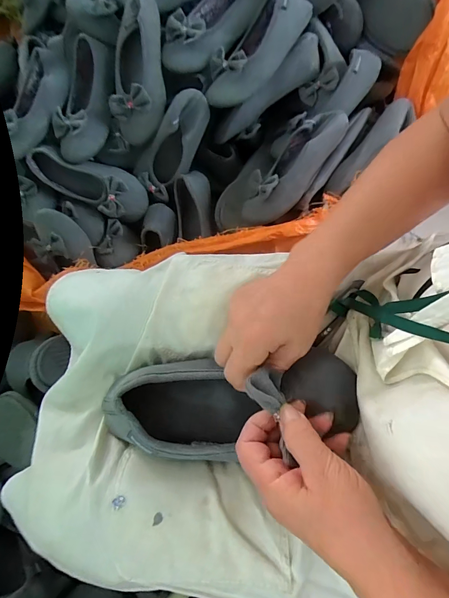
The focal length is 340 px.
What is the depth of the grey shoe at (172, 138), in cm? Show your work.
Edge pixels: (203, 94), (148, 191)
Actual size across the line of sight ~ 21.0 cm
Size in pixels = sqrt((203 - 148)**2 + (191 - 94)**2) = 112 px
Depth = focal length * actual size / size in pixels = 340 * 21.0 / 112 = 63.8 cm
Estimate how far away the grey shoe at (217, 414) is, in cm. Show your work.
Edge pixels: (104, 420), (356, 397)
Actual size across the line of sight ~ 22.5 cm
Size in pixels = sqrt((356 - 104)**2 + (420 - 397)**2) = 253 px
Depth = focal length * actual size / size in pixels = 340 * 22.5 / 253 = 30.2 cm
